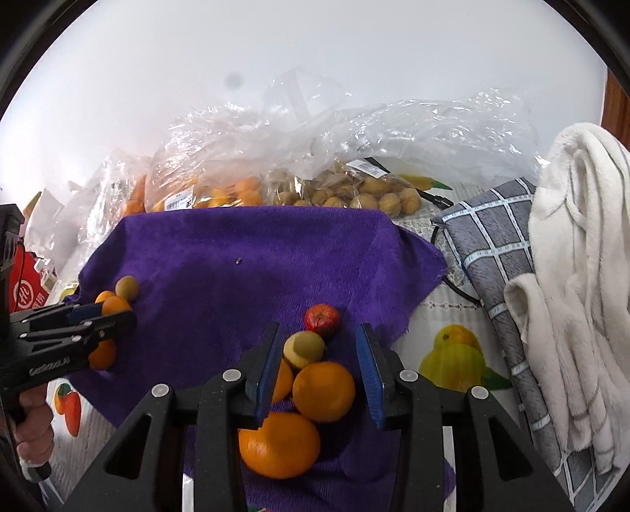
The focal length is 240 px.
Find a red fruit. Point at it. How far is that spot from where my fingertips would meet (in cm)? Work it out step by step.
Where the fingertips would meet: at (322, 334), depth ≈ 12.9 cm
Red fruit: at (322, 319), depth ≈ 15.0 cm
Forward = object depth − fingertip depth = 15.0 − 12.9 = 2.1 cm
Right of the fingertips ≈ 0.1 cm
Down from the fingertips ≈ -0.4 cm
Straight-line distance = √(forward² + right² + down²) = √(2.1² + 0.1² + (-0.4)²) = 2.1 cm
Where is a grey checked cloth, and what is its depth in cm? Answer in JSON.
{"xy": [486, 232], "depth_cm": 15.8}
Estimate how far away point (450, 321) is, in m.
0.16
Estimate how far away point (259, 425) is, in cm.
6.4
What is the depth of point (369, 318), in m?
0.14
